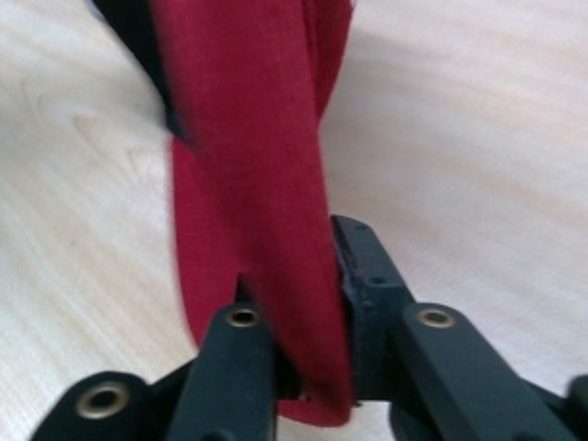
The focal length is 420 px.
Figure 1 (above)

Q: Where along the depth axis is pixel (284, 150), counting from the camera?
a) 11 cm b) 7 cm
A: b) 7 cm
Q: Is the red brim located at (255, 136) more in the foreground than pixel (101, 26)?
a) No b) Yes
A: b) Yes
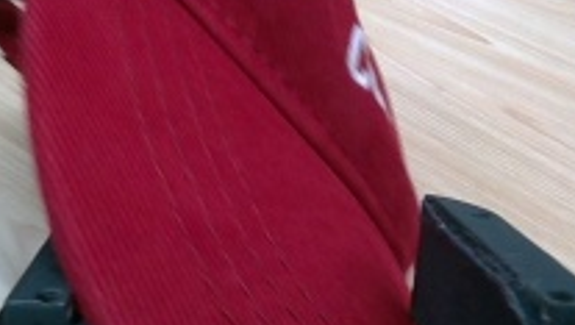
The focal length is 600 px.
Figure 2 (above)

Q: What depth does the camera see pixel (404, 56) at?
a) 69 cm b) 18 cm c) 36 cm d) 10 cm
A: c) 36 cm
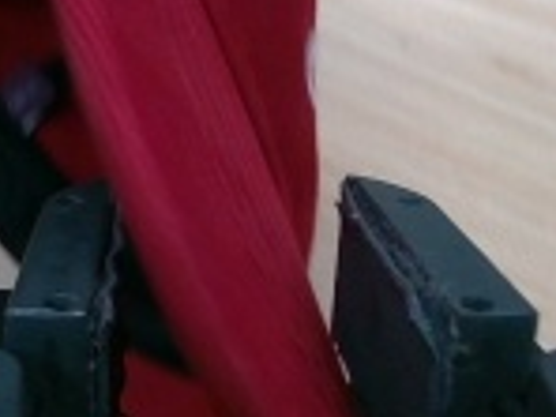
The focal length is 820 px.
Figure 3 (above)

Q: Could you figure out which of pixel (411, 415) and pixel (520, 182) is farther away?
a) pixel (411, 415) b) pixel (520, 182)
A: b) pixel (520, 182)
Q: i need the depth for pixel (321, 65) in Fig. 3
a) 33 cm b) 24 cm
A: a) 33 cm
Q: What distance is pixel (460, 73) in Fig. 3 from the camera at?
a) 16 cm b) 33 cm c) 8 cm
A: b) 33 cm
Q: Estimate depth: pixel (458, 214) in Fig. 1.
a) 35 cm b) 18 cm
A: b) 18 cm
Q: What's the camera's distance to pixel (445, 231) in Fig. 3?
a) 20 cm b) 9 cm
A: b) 9 cm
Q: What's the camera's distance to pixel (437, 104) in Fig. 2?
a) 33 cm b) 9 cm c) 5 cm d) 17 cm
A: a) 33 cm
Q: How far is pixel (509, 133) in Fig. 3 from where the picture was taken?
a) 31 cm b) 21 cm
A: a) 31 cm
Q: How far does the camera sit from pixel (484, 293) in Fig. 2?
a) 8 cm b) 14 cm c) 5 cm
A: a) 8 cm
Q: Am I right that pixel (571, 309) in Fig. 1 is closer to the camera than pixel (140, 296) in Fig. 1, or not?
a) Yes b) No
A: a) Yes
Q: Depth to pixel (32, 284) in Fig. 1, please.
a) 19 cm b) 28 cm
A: a) 19 cm
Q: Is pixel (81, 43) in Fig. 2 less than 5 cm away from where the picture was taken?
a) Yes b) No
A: b) No
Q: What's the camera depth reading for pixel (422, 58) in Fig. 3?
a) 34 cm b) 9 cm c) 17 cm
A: a) 34 cm
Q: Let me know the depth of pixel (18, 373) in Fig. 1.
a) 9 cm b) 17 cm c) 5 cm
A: b) 17 cm
